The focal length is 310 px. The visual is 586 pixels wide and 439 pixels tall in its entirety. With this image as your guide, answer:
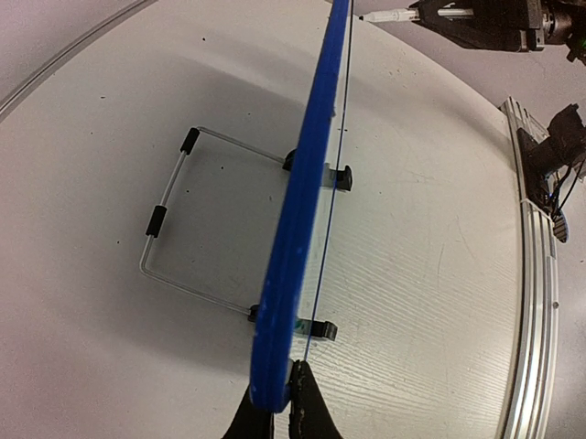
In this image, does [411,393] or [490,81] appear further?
[490,81]

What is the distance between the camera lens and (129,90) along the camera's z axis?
0.313m

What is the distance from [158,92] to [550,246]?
63.9 centimetres

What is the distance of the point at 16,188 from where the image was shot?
23.0 cm

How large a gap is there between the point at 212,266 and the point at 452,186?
1.090 feet

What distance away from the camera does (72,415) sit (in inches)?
6.71

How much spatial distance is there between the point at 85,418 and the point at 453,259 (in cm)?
40.8

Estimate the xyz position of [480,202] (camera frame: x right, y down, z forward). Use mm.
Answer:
(284, -16, 394)

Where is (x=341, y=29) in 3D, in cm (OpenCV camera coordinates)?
(1.7, -5.7, 8.5)

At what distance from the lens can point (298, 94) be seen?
377 millimetres

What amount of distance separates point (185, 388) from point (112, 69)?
36.5 cm

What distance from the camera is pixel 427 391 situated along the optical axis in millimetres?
256

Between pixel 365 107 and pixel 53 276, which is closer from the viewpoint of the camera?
pixel 53 276

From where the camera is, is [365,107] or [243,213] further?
[365,107]

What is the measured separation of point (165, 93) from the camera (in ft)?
1.060

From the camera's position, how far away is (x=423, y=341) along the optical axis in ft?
0.917

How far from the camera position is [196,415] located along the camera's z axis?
202 mm

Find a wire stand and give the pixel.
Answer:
[157,221]
